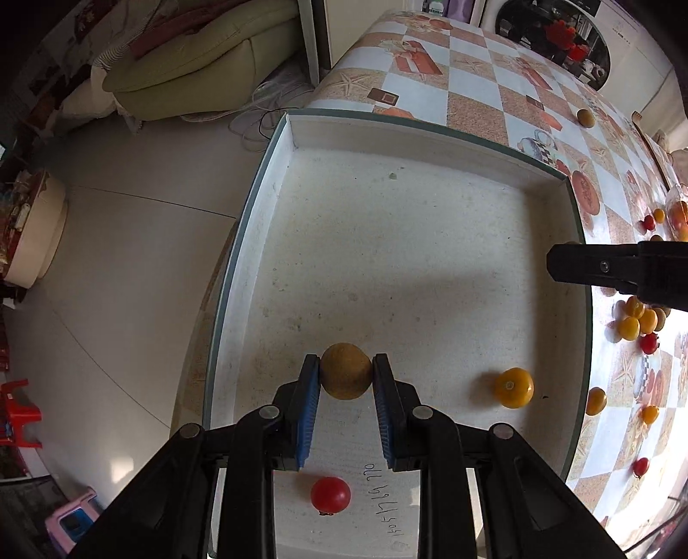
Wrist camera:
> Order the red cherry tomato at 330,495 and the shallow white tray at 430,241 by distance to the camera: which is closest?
red cherry tomato
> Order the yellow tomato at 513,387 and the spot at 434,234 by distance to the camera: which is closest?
yellow tomato at 513,387
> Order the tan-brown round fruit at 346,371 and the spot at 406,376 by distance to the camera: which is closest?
tan-brown round fruit at 346,371
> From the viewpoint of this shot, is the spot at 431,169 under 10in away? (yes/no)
Yes
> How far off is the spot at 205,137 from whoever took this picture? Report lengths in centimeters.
90.7
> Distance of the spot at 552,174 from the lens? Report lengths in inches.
5.4
